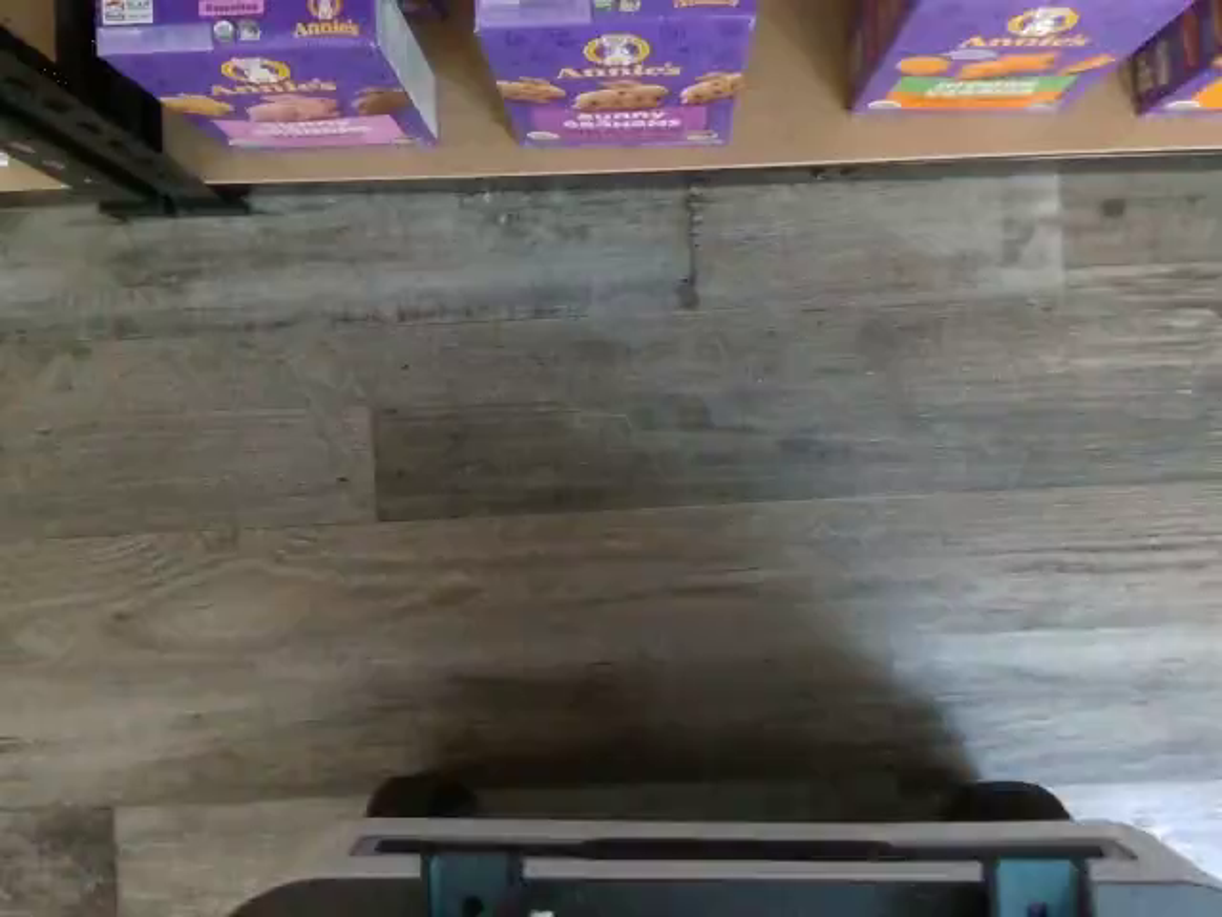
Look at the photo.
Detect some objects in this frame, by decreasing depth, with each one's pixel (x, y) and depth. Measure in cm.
- purple snack box: [1179, 71], 71.1 cm
- purple snack box: [1012, 56], 65.2 cm
- purple snack box: [569, 73], 62.6 cm
- purple snack box: [249, 73], 60.0 cm

